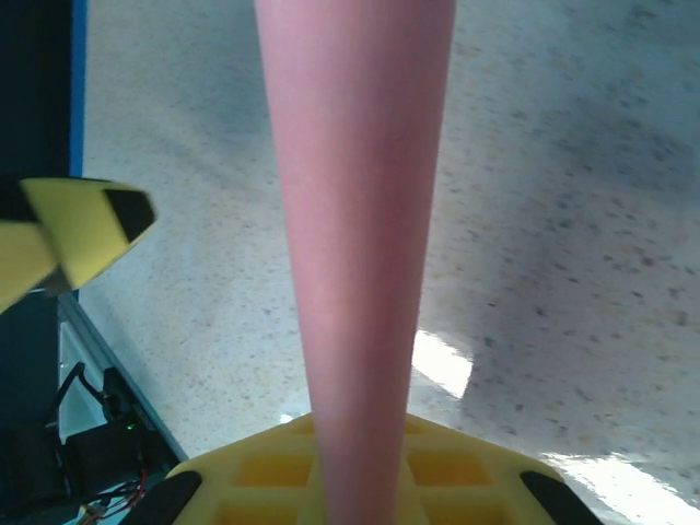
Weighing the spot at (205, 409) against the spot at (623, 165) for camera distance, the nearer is the spot at (623, 165).
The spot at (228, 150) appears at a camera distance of 30.2 cm.
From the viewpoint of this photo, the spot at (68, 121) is 52.1 cm away.
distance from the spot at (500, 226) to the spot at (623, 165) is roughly 4.8 cm
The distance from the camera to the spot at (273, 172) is 27.1 cm.
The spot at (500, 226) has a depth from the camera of 17.6 cm.
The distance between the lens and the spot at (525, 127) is 16.5 cm.
